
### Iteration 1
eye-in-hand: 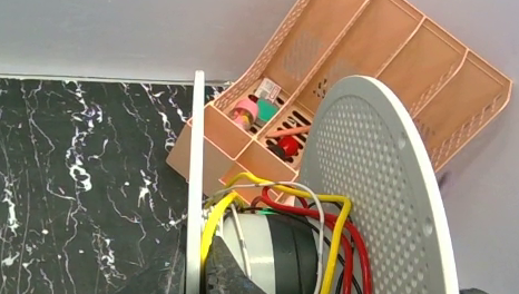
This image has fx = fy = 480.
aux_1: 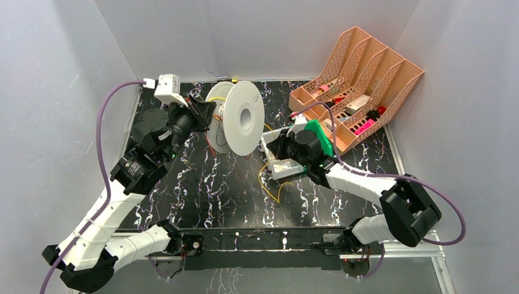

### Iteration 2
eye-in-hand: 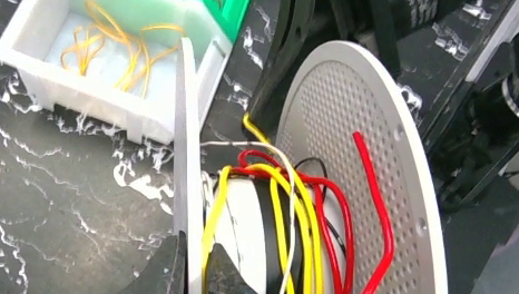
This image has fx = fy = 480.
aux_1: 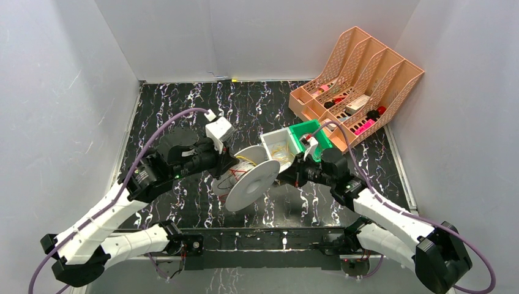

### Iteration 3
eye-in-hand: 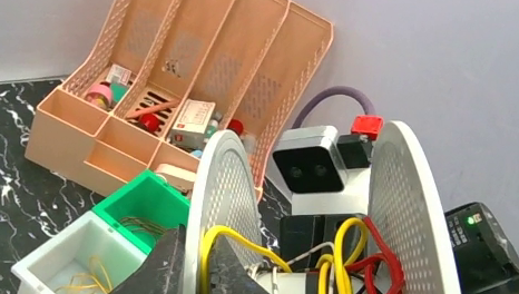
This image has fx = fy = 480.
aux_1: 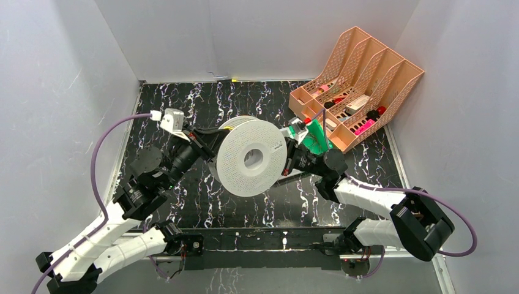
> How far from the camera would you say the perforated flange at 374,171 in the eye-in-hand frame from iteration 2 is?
Depth: 16.5cm.
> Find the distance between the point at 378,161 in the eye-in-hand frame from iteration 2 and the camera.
About 16.5cm from the camera.
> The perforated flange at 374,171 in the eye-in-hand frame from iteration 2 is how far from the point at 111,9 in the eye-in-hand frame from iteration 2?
Estimated: 37.7cm.
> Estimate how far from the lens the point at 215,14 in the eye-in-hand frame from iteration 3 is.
That's 83.5cm.
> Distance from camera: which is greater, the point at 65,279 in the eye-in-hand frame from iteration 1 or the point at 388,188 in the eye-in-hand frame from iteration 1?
The point at 65,279 in the eye-in-hand frame from iteration 1 is the farther one.
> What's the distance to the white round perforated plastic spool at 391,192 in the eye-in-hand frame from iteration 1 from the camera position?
The white round perforated plastic spool at 391,192 in the eye-in-hand frame from iteration 1 sits about 15.3cm away.
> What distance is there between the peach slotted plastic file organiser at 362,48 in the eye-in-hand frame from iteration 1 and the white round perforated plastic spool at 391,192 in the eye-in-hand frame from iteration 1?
It's about 71.0cm.
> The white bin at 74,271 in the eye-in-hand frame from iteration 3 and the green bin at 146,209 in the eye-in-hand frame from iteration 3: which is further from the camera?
The green bin is the more distant one.
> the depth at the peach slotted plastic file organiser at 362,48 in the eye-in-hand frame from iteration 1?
It's about 83.0cm away.
